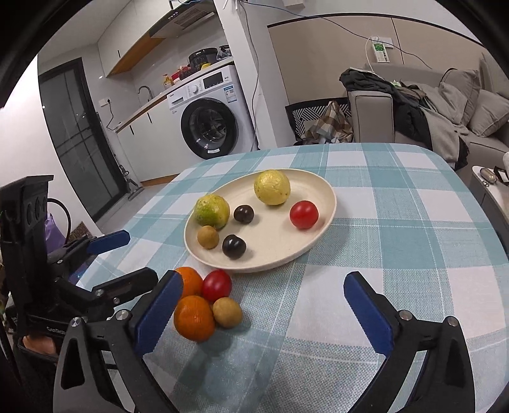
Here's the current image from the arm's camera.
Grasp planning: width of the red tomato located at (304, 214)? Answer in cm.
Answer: Approx. 3.1 cm
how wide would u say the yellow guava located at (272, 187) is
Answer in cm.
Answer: Approx. 4.9 cm
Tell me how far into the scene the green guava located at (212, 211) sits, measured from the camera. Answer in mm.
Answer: Approx. 233 mm
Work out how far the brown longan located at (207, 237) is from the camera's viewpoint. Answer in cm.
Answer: Approx. 22.1 cm
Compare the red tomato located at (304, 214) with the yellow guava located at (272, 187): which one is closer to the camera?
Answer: The red tomato
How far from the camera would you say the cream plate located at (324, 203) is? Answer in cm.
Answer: Approx. 23.4 cm
